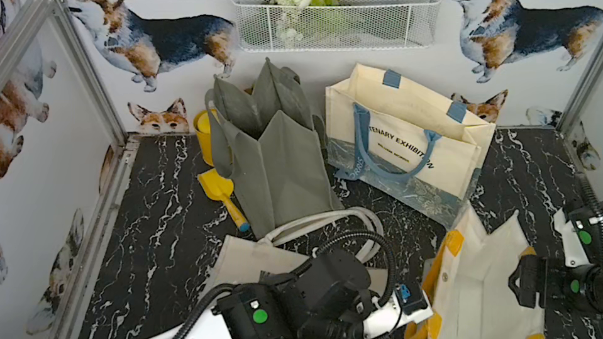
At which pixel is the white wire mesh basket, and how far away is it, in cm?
(375, 8), 86.0 cm
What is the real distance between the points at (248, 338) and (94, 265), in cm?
68.1
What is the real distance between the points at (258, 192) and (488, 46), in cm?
64.1
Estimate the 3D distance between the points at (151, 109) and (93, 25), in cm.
25.9
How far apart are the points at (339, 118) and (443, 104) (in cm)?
22.0
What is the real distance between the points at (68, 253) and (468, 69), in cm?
101.2
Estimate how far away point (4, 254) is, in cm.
79.8
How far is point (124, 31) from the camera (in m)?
1.04
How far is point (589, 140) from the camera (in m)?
1.20
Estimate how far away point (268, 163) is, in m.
0.86
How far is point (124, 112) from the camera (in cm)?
121.1
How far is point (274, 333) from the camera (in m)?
0.49
